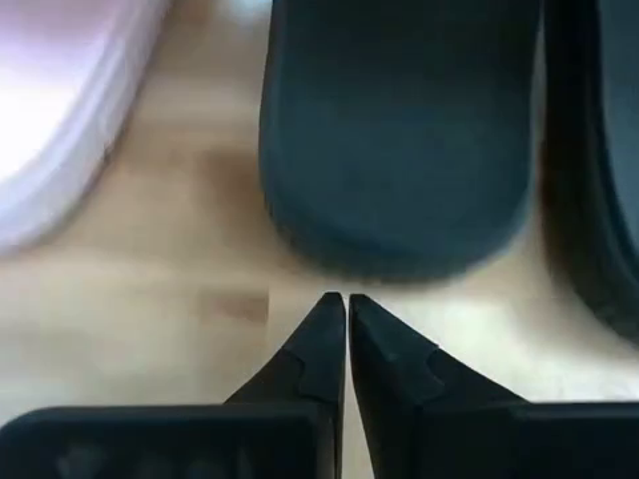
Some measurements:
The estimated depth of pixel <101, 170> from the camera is 13.2cm.
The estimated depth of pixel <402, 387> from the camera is 6.4cm.
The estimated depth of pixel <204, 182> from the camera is 13.5cm.
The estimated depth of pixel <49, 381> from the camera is 11.5cm.
